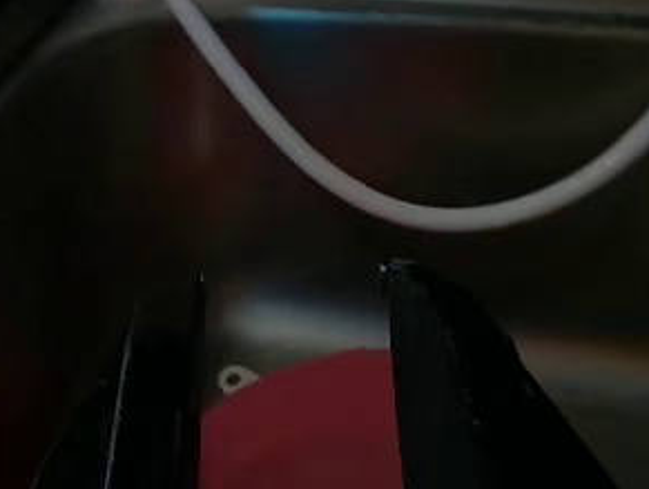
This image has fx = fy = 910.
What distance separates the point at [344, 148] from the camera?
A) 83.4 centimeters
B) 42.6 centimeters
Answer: B
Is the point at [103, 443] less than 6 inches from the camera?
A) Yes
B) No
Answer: A
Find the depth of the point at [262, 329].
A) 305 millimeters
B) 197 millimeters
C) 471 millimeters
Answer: C
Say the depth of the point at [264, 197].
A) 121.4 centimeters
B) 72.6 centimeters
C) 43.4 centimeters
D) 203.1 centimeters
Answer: C
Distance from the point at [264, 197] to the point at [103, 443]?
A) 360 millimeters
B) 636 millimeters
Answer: A
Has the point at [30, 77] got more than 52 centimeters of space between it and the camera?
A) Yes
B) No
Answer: B
